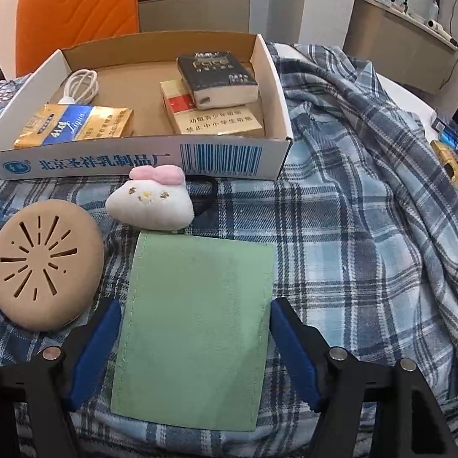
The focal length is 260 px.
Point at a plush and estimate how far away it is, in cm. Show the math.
Pixel: (153, 200)
Edges: (108, 198), (190, 198)
Size in pixels = 190 − 108 = 82 px
Real size ≈ 4.4 cm
Depth = focal length × real size / size in pixels = 260 × 4.4 / 82 = 14.0 cm
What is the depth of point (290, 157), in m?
0.183
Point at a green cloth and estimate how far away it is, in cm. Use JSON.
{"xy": [193, 335], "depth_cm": 11.0}
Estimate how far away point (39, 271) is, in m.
0.127
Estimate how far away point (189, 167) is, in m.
0.162
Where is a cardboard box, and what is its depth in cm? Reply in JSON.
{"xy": [132, 63], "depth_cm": 25.4}
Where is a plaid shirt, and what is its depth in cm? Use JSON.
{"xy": [381, 263], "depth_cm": 13.3}
